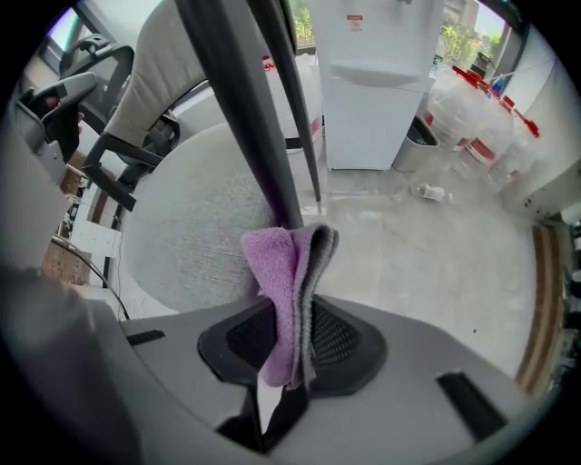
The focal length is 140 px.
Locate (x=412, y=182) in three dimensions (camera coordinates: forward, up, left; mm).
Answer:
(527, 235, -580)

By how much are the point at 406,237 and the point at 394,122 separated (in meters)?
0.449

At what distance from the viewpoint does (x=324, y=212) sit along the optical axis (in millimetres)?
576

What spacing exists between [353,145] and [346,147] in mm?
31

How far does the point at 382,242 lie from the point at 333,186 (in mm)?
321

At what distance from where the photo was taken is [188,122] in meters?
0.680

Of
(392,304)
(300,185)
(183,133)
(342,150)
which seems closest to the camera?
(392,304)

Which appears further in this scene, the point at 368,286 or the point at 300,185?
the point at 300,185

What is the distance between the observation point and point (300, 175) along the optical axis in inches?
24.97

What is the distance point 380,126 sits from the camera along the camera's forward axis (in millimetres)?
375

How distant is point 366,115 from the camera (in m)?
0.351

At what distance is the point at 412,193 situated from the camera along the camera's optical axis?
514mm

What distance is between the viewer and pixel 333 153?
54.0 cm

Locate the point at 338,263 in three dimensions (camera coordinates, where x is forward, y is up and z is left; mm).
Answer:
(513, -133, -171)

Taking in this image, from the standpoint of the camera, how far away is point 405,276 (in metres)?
0.441

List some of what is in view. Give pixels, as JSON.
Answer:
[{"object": "white appliance", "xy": [377, 82]}, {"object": "black armrest post", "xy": [263, 137]}, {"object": "seat", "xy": [186, 227]}]

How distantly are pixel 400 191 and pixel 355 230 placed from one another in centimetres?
30.5

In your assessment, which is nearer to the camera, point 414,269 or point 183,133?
point 414,269
